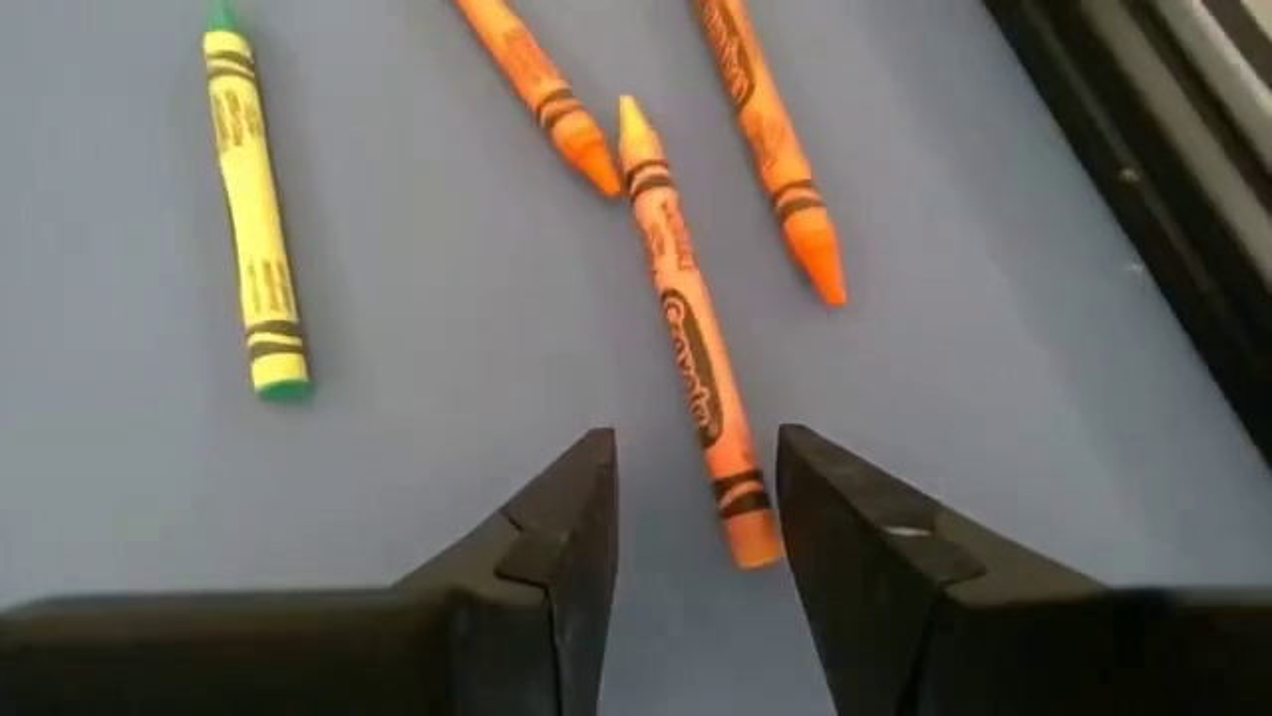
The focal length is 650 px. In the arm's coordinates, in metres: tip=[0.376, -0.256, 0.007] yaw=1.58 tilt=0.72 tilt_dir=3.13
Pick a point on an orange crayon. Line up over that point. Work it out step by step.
Orange crayon: at (688, 351)
Spot straight below the gripper: (692, 469)
Gap right in the image ≈ 0.000 m
Gap up in the image ≈ 0.020 m
Image right, in the arm's axes = (cos(yaw), sin(yaw)) = (cos(1.58), sin(1.58)) = (-0.009, 1.000)
Image up, in the arm's axes = (-sin(yaw), cos(yaw)) = (-1.000, -0.009)
Move = gap right × image right + gap up × image up = 0.000 × (-0.009, 1.000) + 0.020 × (-1.000, -0.009) = (-0.020, 0.000) m
Target = tip + move = (0.376, -0.256) + (-0.020, 0.000) = (0.356, -0.256) m
Distance to move = √((-0.020)² + 0.000²) = 0.02000 m
Lined up to begin with (within 0.02 m)? 0.02000 ≥ 0.02, so no
